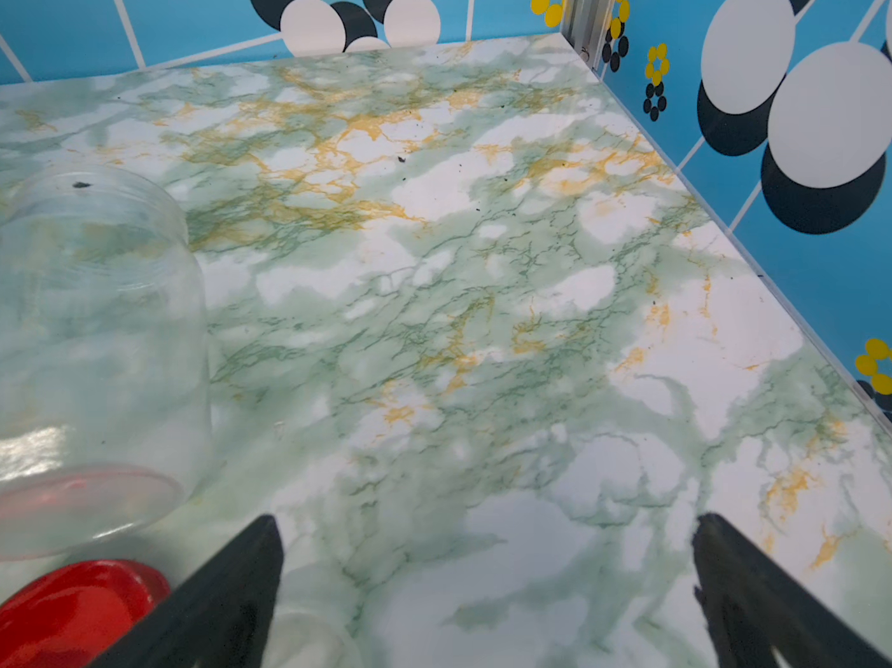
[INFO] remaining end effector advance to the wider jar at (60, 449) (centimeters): 3.3
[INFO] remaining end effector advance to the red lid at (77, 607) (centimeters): 2.0
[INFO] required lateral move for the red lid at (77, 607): left
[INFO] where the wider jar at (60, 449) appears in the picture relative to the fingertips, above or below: above
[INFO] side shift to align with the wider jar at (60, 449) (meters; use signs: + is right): -0.128
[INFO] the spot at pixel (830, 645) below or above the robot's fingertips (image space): below
